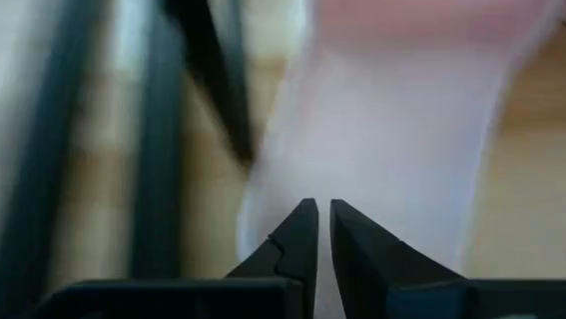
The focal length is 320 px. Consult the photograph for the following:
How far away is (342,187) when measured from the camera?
0.469 feet

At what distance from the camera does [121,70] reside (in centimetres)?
16.8

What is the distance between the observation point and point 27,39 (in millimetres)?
174

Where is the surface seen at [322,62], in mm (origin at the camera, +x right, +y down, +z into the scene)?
(22, -52, 172)

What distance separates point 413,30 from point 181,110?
0.13 m

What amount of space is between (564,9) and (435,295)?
0.20 m

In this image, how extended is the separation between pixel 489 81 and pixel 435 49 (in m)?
0.03

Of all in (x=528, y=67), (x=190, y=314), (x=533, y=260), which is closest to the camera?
(x=190, y=314)

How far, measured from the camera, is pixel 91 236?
14.2 cm

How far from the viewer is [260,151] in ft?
0.50

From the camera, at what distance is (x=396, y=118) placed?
157 mm

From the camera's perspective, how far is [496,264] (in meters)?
0.12

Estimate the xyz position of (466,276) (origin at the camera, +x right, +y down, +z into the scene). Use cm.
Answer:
(7.0, 4.4, 12.0)

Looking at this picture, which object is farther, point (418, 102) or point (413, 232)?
point (418, 102)

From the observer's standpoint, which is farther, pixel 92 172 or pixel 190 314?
pixel 92 172

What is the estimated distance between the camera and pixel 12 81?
164 millimetres

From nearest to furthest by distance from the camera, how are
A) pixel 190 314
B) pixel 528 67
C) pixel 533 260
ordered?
pixel 190 314, pixel 533 260, pixel 528 67

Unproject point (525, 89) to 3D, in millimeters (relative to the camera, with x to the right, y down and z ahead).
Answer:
(115, -33, 147)

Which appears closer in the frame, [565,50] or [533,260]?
[533,260]

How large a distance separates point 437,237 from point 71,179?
165 millimetres

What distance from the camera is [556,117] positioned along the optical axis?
140mm

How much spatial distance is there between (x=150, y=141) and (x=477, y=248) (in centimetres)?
14.7

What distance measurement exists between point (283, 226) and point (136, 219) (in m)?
0.08
